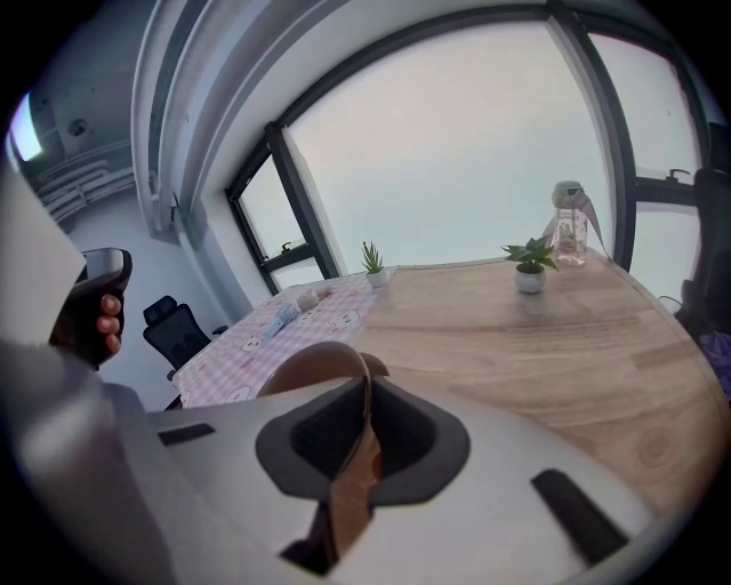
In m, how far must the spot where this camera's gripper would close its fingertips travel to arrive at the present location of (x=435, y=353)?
0.170

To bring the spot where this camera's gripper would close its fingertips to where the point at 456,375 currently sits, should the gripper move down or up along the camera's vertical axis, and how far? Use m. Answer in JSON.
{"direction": "down", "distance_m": 0.054}

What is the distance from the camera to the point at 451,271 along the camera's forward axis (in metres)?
0.450

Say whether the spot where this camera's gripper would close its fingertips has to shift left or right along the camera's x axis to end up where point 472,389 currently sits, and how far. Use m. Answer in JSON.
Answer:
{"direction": "right", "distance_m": 0.125}

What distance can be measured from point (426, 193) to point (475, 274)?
0.543m

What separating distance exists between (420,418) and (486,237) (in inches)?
34.70

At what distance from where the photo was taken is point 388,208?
0.853m

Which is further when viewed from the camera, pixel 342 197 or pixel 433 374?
pixel 342 197

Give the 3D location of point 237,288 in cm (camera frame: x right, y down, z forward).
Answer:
(-134.8, -2.6, 149.2)

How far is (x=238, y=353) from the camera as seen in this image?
434 millimetres

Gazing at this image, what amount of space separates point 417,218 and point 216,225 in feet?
5.699

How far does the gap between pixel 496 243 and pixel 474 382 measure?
0.776m

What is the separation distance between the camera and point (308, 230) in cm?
103.8

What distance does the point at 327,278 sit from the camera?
1180 mm

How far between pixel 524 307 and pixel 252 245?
1956 millimetres

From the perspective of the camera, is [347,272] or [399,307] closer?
[399,307]

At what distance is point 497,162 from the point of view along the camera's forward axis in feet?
1.714

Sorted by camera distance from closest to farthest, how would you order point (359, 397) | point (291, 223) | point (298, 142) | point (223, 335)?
point (359, 397), point (223, 335), point (298, 142), point (291, 223)

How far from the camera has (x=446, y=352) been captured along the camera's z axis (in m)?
0.231

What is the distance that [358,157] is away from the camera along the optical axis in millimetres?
773

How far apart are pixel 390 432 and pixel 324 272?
3.769 feet

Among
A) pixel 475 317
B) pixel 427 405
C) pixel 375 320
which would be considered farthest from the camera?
pixel 375 320

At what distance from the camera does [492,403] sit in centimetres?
14.1

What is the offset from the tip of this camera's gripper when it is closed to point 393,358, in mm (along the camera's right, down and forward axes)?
(44, 52, 152)

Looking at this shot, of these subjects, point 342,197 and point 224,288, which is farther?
point 224,288

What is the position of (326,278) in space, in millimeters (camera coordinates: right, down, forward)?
(-310, -90, 1186)

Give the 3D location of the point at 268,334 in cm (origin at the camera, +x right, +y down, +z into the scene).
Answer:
(-30.0, 12.8, 46.1)
